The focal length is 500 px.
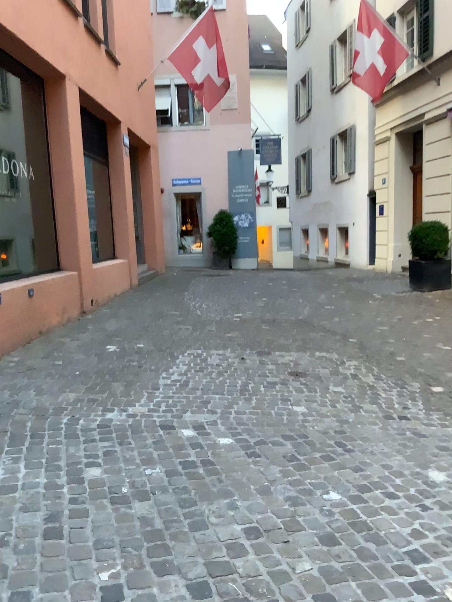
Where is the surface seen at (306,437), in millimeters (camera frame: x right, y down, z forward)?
(516, 911, 3195)

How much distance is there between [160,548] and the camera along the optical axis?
2.01 m

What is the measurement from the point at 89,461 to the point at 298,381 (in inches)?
84.6

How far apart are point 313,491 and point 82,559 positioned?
1.16 m

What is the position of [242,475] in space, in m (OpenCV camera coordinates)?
(0.09, 0.96, 2.66)

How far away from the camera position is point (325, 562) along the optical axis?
199 centimetres

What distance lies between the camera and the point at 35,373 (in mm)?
4211

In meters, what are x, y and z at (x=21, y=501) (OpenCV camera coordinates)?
(-0.92, 0.94, 2.27)

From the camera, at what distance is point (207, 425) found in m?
3.31

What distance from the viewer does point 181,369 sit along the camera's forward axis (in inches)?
179

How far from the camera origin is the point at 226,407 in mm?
3682

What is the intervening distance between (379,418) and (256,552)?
6.05 ft

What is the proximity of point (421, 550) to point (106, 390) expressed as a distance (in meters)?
2.51

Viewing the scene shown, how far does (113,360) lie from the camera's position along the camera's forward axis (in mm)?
4723

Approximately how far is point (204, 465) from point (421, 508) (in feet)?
3.64

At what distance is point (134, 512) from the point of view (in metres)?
2.24

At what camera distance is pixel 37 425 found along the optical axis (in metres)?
3.14
